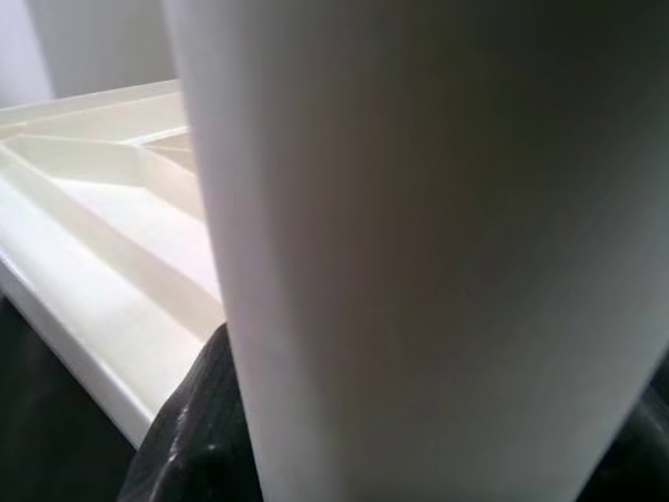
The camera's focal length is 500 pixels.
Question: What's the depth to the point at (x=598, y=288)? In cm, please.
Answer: 5

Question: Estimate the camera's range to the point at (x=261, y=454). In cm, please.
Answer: 6

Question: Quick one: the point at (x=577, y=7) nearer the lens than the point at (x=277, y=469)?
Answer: yes

